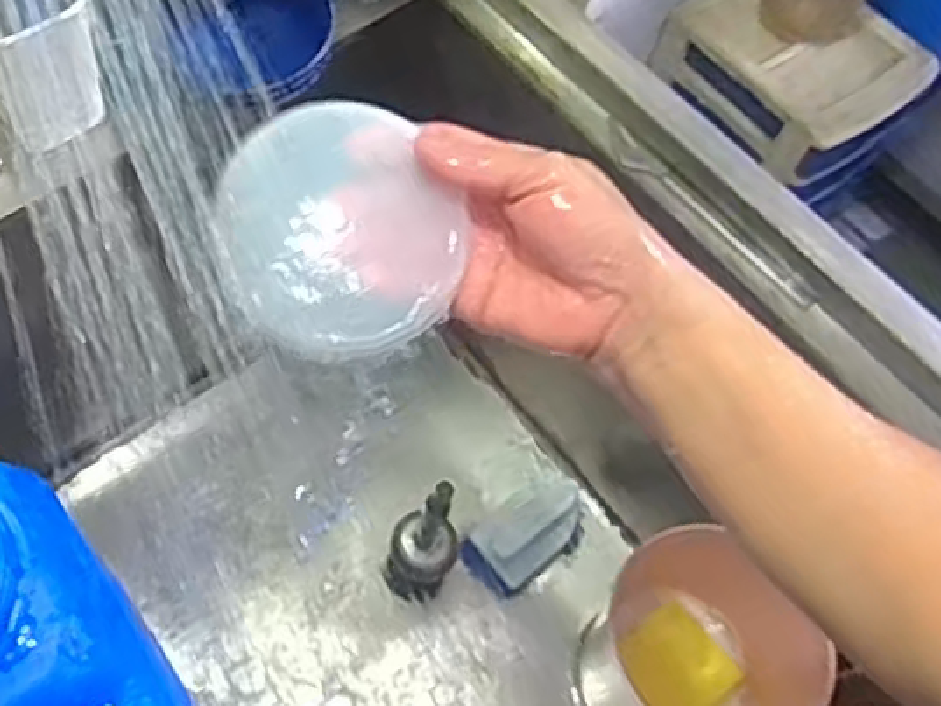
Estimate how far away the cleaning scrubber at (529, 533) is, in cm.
89.5
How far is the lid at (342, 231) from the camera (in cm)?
43.5
